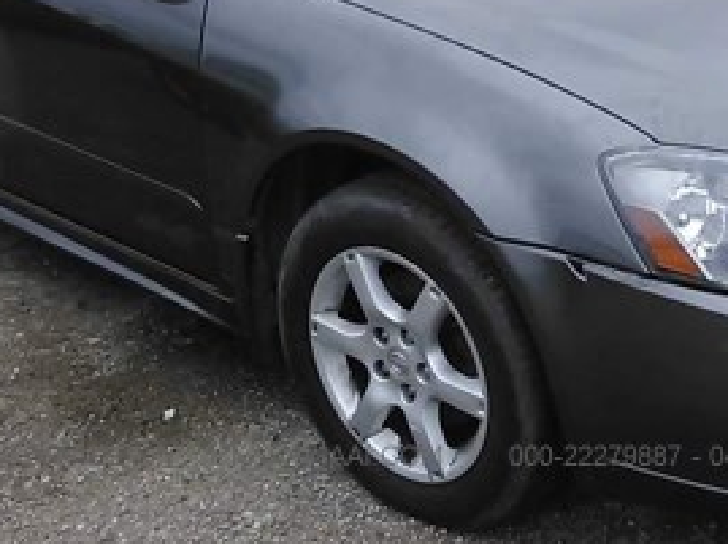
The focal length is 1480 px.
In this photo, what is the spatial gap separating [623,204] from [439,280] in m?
0.41

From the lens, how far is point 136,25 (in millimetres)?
3250

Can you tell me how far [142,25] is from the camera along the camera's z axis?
324 centimetres

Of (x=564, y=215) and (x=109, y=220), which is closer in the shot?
(x=564, y=215)

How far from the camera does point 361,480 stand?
10.1 ft

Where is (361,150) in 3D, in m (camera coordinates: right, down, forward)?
(0.00, -0.23, 2.81)

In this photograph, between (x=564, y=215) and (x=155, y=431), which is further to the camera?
(x=155, y=431)

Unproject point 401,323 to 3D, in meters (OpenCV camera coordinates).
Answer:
(0.07, 0.10, 2.83)

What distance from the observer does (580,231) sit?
244cm

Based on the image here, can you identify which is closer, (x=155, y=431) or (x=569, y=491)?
(x=569, y=491)

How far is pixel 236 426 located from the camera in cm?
343

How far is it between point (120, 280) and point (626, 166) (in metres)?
1.81

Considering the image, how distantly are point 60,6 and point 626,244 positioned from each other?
5.38 ft

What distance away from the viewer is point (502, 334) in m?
2.60

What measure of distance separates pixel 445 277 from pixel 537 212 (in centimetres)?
25

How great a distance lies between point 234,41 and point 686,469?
49.2 inches

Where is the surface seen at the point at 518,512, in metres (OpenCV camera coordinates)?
(0.29, 0.45, 2.82)

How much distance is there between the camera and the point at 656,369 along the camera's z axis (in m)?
2.42

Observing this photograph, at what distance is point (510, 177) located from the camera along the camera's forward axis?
2.53 meters

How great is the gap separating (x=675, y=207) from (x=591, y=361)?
0.30 m

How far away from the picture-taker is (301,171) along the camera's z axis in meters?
3.01
